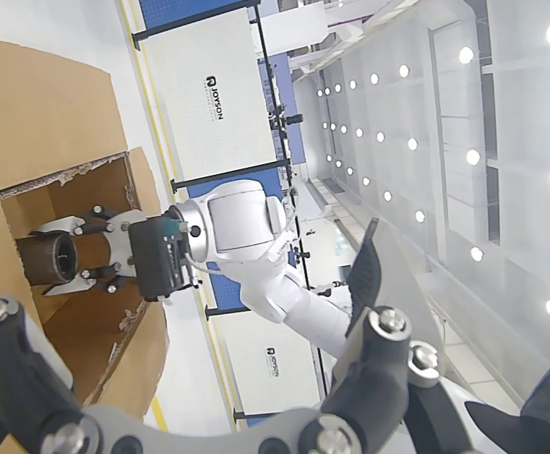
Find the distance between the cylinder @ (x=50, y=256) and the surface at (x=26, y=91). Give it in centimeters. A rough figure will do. The distance is about 16 cm.
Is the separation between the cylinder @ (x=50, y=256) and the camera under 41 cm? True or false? True.
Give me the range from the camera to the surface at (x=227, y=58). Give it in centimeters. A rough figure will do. Close to 289 cm.
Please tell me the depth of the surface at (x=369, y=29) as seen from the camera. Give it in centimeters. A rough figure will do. Somewhere near 634 cm.
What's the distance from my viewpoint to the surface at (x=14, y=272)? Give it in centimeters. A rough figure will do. Maybe 24 cm.
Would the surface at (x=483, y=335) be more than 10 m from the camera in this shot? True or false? False.
